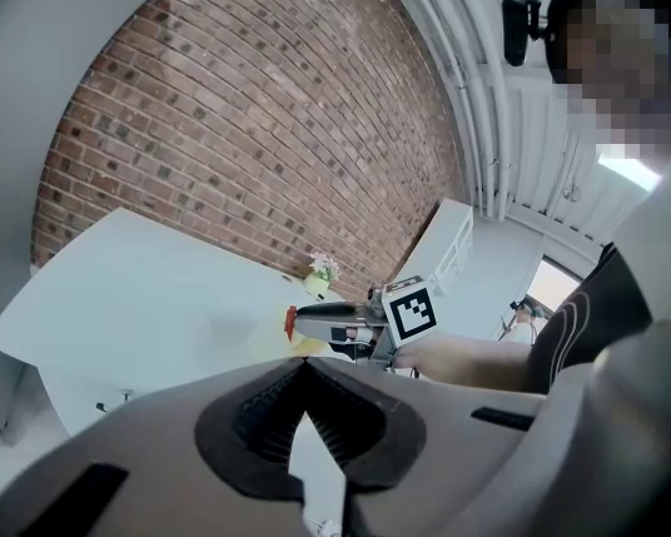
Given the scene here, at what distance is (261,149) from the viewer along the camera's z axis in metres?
0.616

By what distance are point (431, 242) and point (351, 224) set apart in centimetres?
85.0

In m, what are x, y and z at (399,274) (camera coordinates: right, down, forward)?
(0.563, 0.056, 1.631)

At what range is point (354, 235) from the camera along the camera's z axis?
1.172 m

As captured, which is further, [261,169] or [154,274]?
[261,169]

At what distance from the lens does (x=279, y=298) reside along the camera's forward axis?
65.7 cm

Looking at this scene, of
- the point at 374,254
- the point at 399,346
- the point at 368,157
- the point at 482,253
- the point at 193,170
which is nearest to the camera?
the point at 399,346

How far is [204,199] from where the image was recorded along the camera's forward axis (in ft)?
1.891

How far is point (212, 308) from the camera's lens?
1.213 feet

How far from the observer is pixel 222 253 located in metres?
0.667

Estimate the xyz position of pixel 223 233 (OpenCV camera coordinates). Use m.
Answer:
(-0.455, -0.144, 0.681)

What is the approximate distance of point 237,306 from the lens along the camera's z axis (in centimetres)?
45.1

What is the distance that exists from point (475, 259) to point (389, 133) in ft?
7.343

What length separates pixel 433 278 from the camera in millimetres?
1559

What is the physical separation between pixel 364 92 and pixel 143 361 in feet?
4.056

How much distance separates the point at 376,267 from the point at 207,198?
4.068 feet

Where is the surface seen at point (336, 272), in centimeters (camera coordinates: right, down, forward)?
(0.4, 2.0, 101.9)

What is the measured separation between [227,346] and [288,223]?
65.0 cm

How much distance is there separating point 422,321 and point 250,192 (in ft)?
2.407

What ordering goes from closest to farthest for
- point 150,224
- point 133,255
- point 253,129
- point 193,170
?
point 133,255 → point 150,224 → point 193,170 → point 253,129

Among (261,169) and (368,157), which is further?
(368,157)

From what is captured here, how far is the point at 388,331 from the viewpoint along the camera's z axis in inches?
8.79

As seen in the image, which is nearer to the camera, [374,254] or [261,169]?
[261,169]
